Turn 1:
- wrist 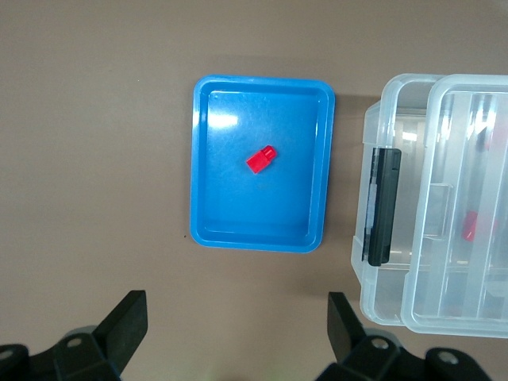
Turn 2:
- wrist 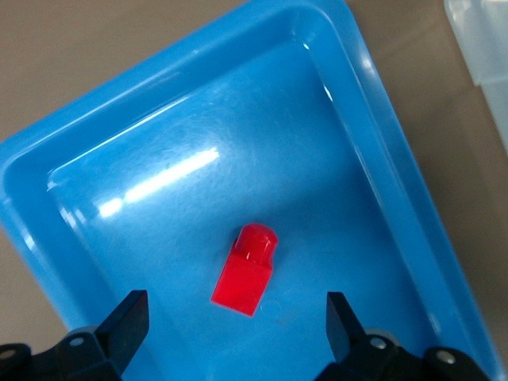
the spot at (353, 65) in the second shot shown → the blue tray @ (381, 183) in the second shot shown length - 8.3 cm.
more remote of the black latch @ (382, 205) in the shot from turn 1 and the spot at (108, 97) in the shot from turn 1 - The spot at (108, 97) in the shot from turn 1.
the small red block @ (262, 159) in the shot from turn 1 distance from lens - 60.1 cm.
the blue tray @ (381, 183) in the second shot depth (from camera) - 21.8 cm.
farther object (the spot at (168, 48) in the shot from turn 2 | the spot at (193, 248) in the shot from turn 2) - The spot at (193, 248) in the shot from turn 2.
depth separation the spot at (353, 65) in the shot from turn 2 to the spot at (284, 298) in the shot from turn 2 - 5.6 cm.
